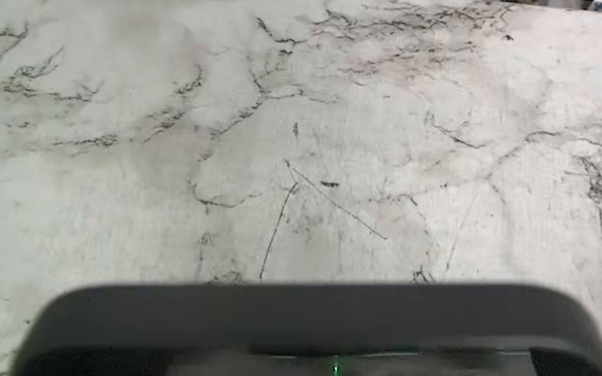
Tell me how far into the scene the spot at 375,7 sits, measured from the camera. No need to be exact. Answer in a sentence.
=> The spot at 375,7 has a depth from the camera of 0.26m.
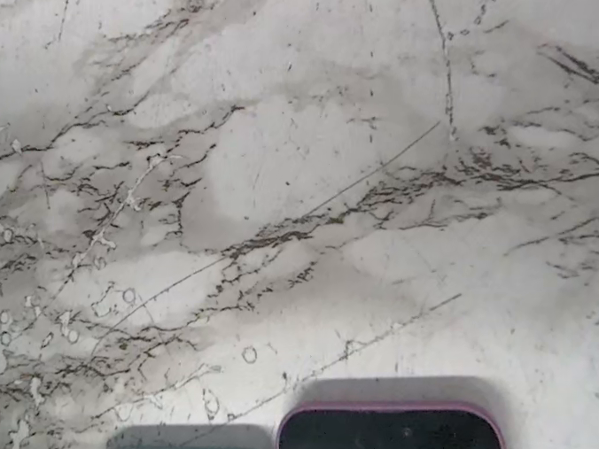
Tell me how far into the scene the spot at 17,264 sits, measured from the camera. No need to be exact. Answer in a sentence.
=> The spot at 17,264 has a depth from the camera of 0.24m.
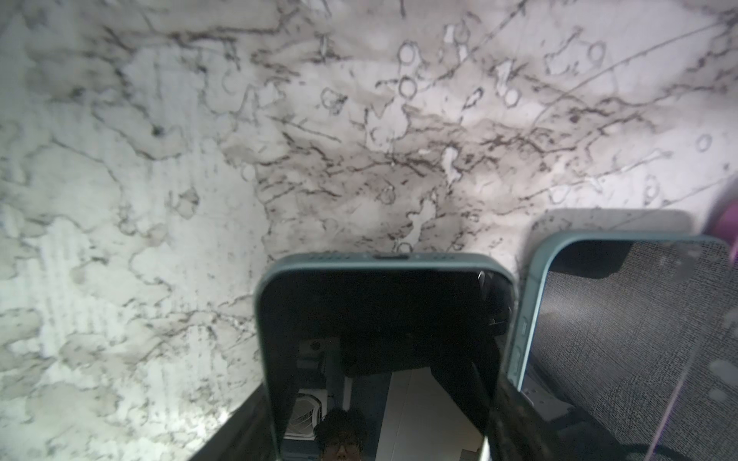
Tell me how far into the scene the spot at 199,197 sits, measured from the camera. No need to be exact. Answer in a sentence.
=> The spot at 199,197 has a depth from the camera of 0.08m.
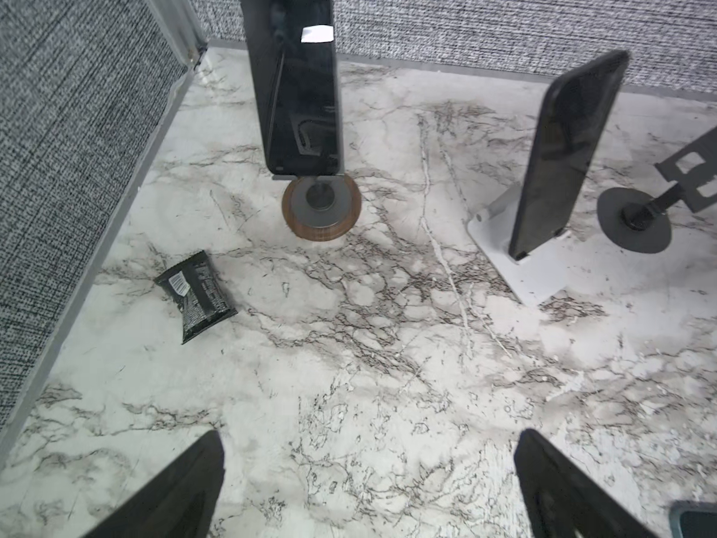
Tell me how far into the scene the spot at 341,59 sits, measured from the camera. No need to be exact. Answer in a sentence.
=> The spot at 341,59 has a depth from the camera of 0.48m.
